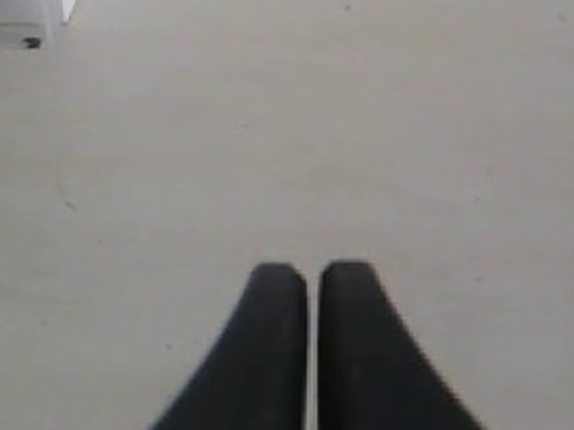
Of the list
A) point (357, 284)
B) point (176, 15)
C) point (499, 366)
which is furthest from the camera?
point (176, 15)

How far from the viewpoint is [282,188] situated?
398 mm

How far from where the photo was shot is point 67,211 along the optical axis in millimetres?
394

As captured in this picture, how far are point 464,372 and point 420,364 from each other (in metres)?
0.244

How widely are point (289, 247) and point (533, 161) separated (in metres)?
0.105

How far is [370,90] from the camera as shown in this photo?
0.440 metres

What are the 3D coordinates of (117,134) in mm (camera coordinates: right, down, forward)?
(-70, -33, 426)

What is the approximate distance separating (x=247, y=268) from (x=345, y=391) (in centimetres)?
27.8

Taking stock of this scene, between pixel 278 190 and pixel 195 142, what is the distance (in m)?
0.046

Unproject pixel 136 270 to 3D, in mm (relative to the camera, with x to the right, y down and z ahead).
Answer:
(-53, 19, 371)

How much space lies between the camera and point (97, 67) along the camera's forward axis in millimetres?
461

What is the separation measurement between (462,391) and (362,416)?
0.249 meters

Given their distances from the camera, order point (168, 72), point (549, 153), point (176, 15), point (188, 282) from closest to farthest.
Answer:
point (188, 282) < point (549, 153) < point (168, 72) < point (176, 15)

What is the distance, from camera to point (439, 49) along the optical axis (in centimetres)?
46.1

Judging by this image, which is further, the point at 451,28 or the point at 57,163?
the point at 451,28

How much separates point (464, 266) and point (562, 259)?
0.035 meters

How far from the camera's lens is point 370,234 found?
14.89 inches

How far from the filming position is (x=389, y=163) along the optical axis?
0.406 meters

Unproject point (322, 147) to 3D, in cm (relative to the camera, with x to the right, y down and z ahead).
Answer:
(1.4, -2.7, 41.5)

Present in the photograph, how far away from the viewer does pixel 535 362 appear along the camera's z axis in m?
0.334

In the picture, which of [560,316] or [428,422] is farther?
[560,316]

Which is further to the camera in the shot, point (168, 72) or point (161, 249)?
point (168, 72)

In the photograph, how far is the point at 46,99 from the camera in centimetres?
44.6
